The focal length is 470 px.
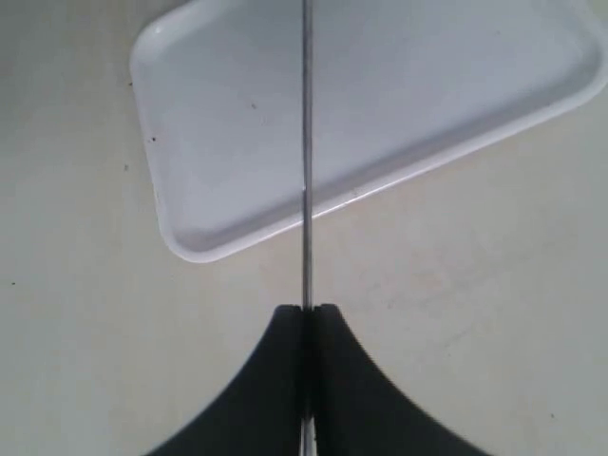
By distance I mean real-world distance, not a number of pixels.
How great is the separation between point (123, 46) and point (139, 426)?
0.269 metres

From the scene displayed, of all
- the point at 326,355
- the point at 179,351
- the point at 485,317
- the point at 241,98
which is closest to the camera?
the point at 326,355

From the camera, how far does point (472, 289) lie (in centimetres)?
22.4

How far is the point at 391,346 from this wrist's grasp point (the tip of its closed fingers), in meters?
0.119

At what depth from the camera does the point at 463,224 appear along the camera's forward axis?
0.236 metres

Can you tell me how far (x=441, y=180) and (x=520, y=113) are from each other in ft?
0.172

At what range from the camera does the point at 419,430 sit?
0.066 m

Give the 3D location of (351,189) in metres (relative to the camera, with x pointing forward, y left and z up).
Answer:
(0.258, -0.027, 0.011)

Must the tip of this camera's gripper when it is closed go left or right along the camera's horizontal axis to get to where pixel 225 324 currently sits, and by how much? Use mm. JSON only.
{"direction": "left", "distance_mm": 44}

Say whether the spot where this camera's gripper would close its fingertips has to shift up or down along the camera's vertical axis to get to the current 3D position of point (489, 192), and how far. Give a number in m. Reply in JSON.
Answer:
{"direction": "up", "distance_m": 0.042}

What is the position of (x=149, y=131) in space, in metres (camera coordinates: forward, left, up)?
(0.314, 0.102, 0.052)

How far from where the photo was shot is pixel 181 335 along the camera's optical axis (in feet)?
0.866

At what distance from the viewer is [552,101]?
0.785ft

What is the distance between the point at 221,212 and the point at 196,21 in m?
0.151

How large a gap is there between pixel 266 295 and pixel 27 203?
20.2 cm

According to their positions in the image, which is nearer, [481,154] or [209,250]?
[481,154]

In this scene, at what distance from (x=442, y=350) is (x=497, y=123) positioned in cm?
11.9

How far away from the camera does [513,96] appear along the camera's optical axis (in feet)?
0.814

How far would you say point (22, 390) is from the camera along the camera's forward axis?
285 millimetres

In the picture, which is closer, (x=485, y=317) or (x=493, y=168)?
(x=485, y=317)

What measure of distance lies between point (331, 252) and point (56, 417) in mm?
185

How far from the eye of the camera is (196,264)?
277 millimetres

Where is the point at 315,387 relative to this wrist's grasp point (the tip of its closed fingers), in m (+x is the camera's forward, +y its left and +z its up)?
(-0.023, -0.001, -0.003)

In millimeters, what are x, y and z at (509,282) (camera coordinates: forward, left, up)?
(220, -97, -34)

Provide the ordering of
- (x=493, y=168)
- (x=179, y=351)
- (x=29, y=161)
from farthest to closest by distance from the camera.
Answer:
(x=29, y=161)
(x=179, y=351)
(x=493, y=168)

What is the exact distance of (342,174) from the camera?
26.4cm

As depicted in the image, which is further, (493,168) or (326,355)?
(493,168)
